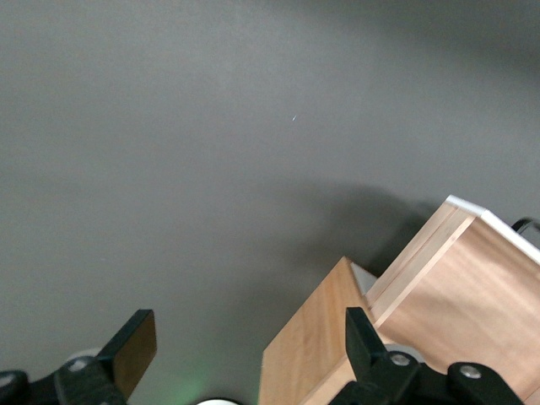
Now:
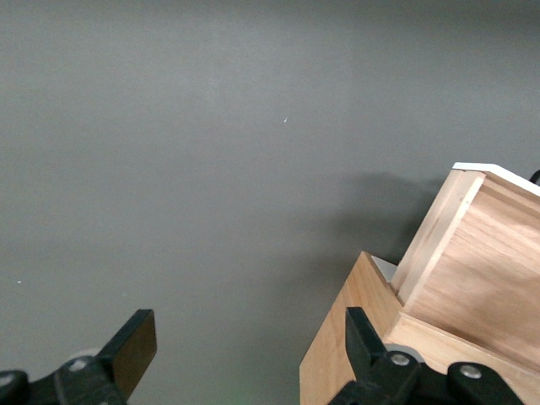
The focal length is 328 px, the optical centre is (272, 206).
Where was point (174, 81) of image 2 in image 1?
[187, 55]
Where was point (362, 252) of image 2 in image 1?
[343, 258]
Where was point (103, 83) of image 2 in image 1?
[111, 43]
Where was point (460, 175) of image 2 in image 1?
[451, 210]
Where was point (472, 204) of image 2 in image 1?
[457, 240]
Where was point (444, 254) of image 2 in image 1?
[423, 279]
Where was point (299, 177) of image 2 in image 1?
[296, 176]
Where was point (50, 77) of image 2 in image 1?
[53, 23]
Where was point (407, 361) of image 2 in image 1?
on the gripper
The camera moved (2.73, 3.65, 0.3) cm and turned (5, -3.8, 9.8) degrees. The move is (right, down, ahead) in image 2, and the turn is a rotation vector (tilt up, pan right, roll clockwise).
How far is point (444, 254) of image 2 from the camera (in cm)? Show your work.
In image 1: (423, 279)
Lens distortion: small
With the camera's turn undone = (423, 279) rotated by (-5, 3.8, -9.8) degrees = (467, 282)
Shift in y = 282 - 254 = 28 px
Pixels from centre = 282 - 206 = 76 px
Depth = (focal length * move down - pixels from centre * move ahead) / shift = (328 * 3.65 - 76 * 0.3) / 28 = (1197.2 - 22.8) / 28 = 1174.4 / 28 = 41.9 cm
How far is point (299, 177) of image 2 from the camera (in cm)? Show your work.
In image 1: (296, 176)
Lens distortion: small
With the camera's turn undone = (296, 176) rotated by (-5, 3.8, -9.8) degrees = (315, 199)
Shift in y = 199 - 177 = 22 px
Pixels from centre = 199 - 206 = -7 px
Depth = (focal length * move down - pixels from centre * move ahead) / shift = (328 * 3.65 - (-7) * 0.3) / 22 = (1197.2 - (-2.1)) / 22 = 1199.3 / 22 = 54.5 cm
